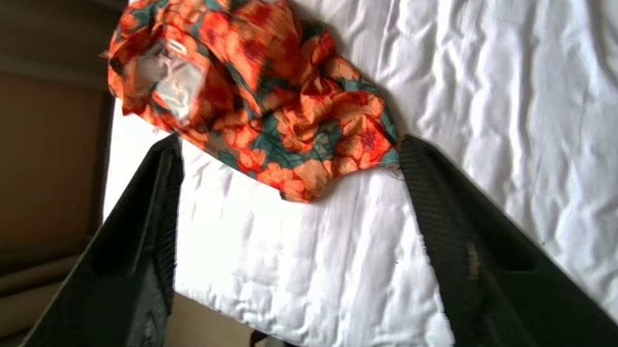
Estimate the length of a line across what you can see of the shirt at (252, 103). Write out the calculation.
Real size: about 28.9 cm
Endpoints: (222, 161), (299, 17)
Size in pixels = sqrt((299 - 222)^2 + (161 - 17)^2) = 163 px
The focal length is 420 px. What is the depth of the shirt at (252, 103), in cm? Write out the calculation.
Depth = focal length * real size / size in pixels = 420 * 28.9 / 163 = 74.5 cm
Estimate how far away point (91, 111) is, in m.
1.749
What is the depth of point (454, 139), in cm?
60.6
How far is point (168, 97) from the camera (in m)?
0.824
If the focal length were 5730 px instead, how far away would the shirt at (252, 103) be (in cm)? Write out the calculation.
Depth = focal length * real size / size in pixels = 5730 * 28.9 / 163 = 1015.9 cm
